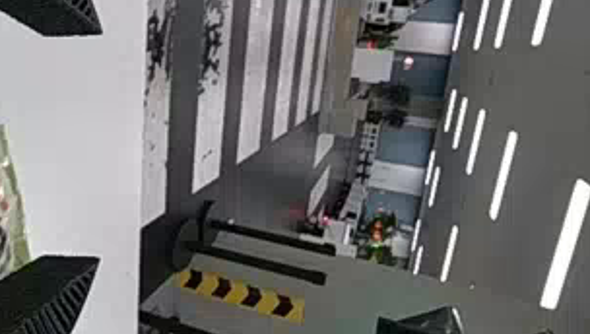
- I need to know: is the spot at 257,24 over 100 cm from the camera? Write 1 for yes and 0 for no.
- 1
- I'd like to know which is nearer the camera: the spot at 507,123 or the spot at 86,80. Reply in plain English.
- Should be the spot at 86,80.
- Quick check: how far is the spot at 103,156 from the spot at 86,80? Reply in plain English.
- Best guess: 10.5 cm.
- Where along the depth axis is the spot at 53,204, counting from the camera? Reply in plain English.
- It's about 45.1 cm away.
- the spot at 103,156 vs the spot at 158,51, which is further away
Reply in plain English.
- The spot at 158,51 is the farther one.
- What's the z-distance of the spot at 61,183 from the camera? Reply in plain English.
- The camera is 45.6 cm from the spot at 61,183.
